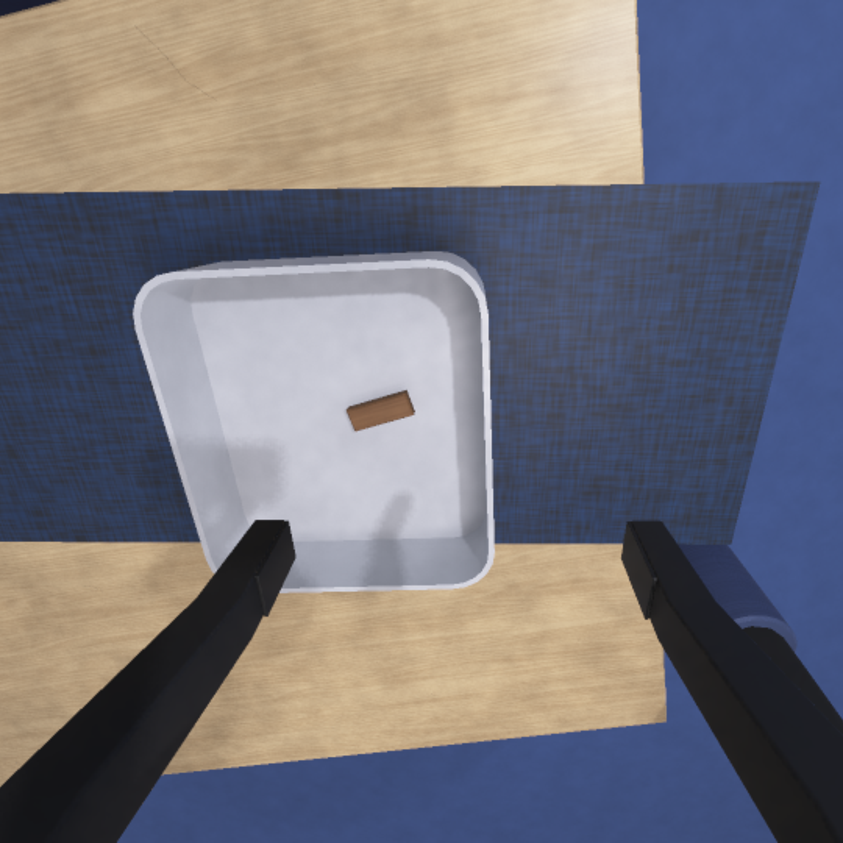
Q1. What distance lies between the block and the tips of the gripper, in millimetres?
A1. 262mm.

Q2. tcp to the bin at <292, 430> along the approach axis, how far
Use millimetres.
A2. 252mm.

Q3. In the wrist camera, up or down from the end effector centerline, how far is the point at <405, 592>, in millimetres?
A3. 265mm down.

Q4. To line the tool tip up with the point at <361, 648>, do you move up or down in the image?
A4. Down.

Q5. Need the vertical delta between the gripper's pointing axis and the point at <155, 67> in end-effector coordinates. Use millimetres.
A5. 153mm up.

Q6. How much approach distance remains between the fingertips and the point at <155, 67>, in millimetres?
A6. 266mm.

